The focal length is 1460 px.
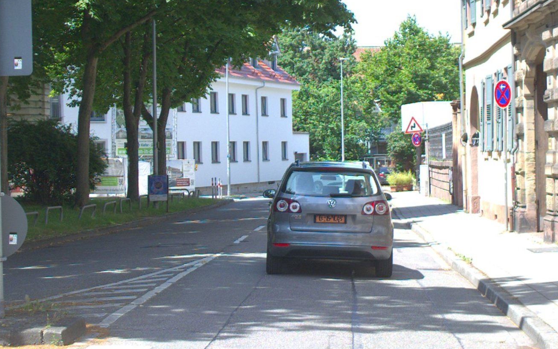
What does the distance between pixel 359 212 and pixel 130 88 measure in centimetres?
3514

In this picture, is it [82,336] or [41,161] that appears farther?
[41,161]

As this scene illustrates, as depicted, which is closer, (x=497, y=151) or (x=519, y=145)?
(x=519, y=145)

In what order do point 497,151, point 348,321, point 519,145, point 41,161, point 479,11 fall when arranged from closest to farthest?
point 348,321
point 519,145
point 497,151
point 479,11
point 41,161

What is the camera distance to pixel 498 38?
127 feet

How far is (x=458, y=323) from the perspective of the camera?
48.3 ft

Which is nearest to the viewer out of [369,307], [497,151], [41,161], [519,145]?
[369,307]

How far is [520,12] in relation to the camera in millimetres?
32847

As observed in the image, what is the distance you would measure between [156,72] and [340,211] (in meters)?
35.7

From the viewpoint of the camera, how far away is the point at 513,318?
15.4 m

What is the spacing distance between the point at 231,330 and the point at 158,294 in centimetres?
347

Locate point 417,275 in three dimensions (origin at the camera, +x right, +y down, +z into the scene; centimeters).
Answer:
(205, 147, 2156)

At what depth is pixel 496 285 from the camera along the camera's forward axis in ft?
60.2

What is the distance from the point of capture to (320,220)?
62.8 feet

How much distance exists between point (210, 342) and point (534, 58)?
1830 cm

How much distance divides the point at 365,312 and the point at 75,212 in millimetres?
27121

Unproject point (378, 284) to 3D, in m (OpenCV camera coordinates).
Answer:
(1.32, 1.45, 19.41)

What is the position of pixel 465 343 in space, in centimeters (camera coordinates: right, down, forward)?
(169, 153, 1331)

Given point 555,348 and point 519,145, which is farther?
point 519,145

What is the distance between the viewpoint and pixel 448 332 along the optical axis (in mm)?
13912

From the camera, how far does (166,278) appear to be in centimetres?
1959

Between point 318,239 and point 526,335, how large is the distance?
18.2 ft

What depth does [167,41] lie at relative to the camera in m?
49.0
